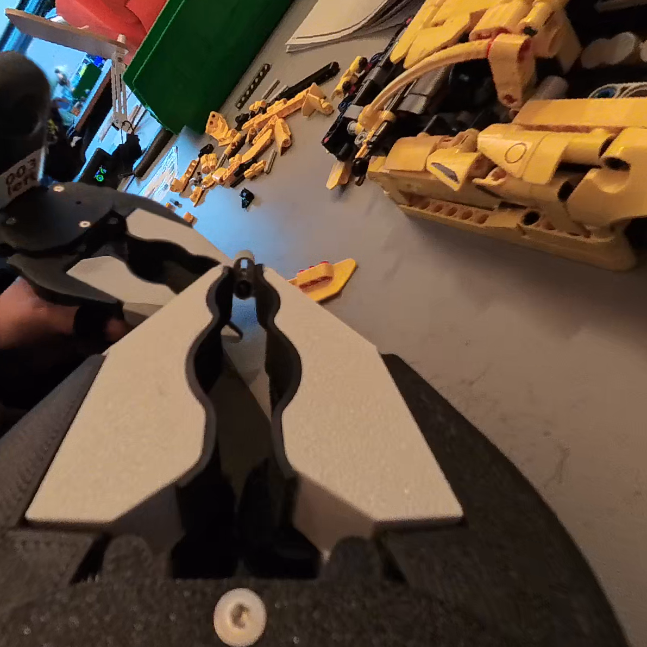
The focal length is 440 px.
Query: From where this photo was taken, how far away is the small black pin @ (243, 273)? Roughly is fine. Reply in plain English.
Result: It's roughly 14 centimetres from the lens.
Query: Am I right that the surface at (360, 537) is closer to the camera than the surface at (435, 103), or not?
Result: yes
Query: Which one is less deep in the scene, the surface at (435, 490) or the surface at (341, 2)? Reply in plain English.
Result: Should be the surface at (435, 490).
